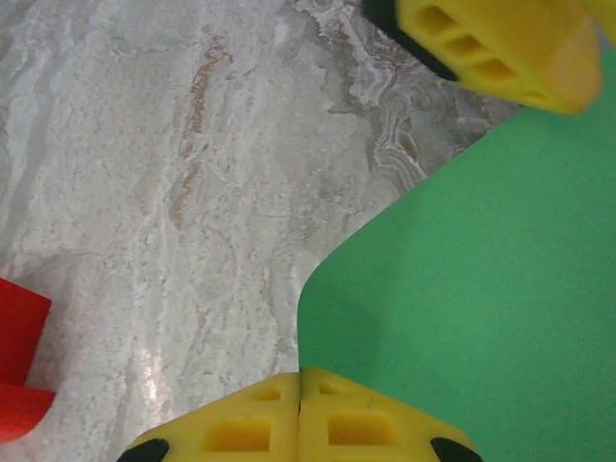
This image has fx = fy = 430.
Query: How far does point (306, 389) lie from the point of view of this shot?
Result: 3.2 inches.
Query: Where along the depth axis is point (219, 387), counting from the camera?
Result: 6.1 inches.
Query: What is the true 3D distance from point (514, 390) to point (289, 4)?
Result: 8.9 inches.
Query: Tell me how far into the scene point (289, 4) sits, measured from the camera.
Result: 9.7 inches.
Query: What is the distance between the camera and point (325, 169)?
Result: 7.5 inches.
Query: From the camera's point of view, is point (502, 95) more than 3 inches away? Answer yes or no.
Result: Yes.
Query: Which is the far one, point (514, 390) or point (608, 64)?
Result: Point (608, 64).
